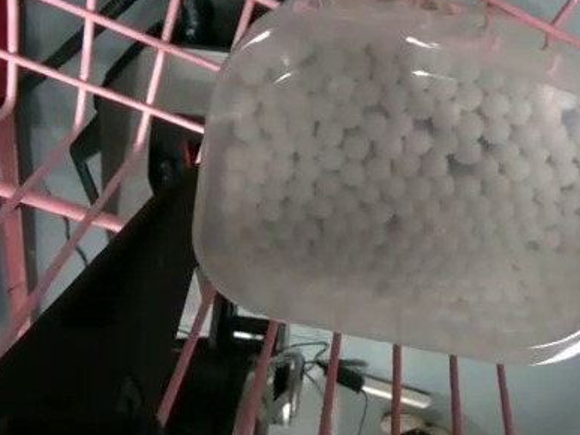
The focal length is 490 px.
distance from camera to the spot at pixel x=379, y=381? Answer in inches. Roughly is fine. 63
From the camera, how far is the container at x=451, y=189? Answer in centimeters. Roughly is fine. 9
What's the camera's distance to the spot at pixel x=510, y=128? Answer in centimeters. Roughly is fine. 8
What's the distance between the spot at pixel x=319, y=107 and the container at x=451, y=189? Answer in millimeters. 28
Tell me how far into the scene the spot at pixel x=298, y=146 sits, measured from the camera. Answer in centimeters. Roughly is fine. 9
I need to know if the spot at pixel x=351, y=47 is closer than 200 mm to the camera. yes
